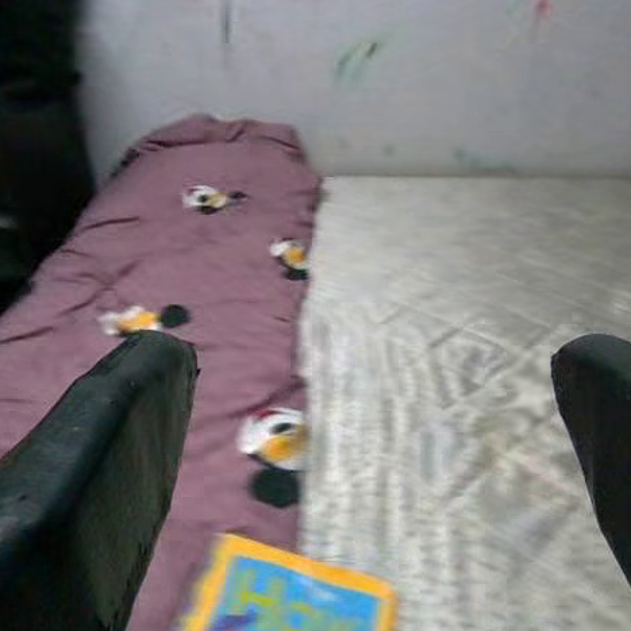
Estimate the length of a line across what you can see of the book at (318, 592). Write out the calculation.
True size: about 16.7 cm
Opposite edges: (195, 592), (395, 592)
Size in the image = 395 - 195 = 200 px
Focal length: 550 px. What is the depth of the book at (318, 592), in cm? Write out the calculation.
Distance = focal length * true size / size in the image = 550 * 16.7 / 200 = 45.9 cm
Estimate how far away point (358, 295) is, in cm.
90.4
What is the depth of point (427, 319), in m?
0.839
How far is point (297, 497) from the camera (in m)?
0.555
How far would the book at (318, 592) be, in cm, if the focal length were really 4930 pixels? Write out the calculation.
Distance = focal length * true size / size in the image = 4930 * 16.7 / 200 = 411.7 cm
